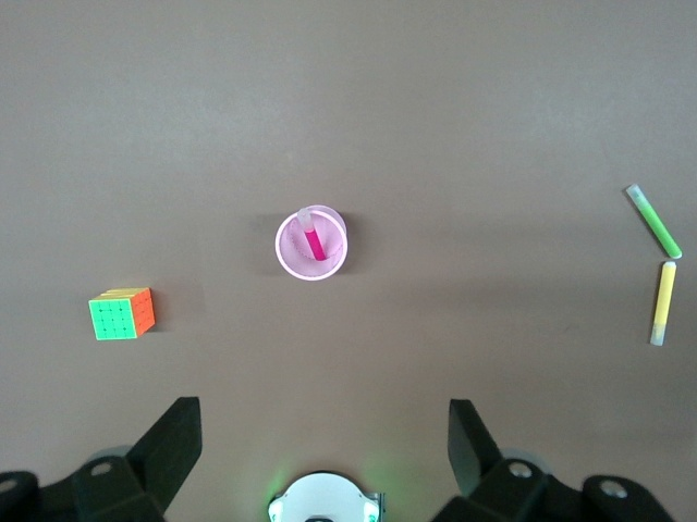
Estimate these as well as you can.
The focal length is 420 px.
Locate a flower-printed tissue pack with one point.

I can't tell, because I don't see any flower-printed tissue pack.

What's the distance to pixel 663,435 from the camera position in cm?

approx. 69.4 centimetres

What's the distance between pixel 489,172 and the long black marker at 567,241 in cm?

I don't see the long black marker anywhere in the frame.

How much is the distance from pixel 202,223 to the pink cup at 288,256 in cm?

approx. 15.7 centimetres

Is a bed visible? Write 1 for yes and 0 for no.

0

